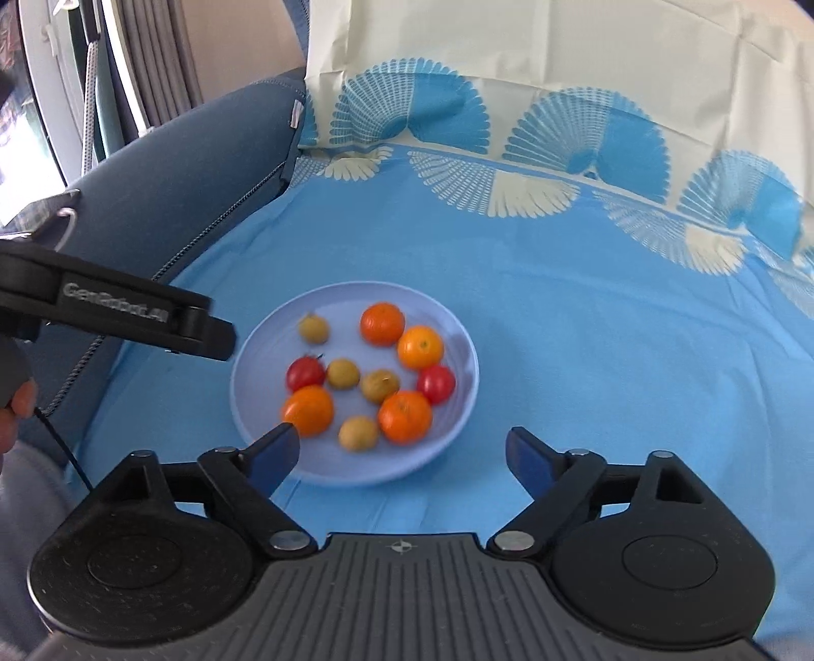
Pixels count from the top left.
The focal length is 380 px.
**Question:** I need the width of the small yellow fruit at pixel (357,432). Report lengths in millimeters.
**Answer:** 28 mm

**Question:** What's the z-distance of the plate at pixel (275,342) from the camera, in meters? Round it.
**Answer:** 0.32 m

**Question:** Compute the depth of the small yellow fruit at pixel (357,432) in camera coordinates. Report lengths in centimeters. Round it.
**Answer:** 26 cm

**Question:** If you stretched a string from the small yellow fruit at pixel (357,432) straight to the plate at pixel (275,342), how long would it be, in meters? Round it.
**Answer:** 0.12 m

